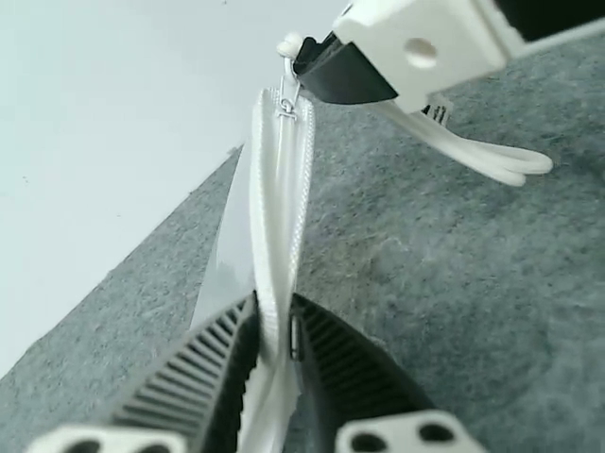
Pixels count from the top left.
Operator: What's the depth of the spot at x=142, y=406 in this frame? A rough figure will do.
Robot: ~8 centimeters
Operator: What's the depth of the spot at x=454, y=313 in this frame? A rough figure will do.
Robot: ~23 centimeters
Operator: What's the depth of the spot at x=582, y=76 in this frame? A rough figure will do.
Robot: ~27 centimeters
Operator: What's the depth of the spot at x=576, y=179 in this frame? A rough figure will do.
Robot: ~24 centimeters
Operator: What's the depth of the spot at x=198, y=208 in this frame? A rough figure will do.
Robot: ~42 centimeters
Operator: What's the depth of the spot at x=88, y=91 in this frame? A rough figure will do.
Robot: ~41 centimeters
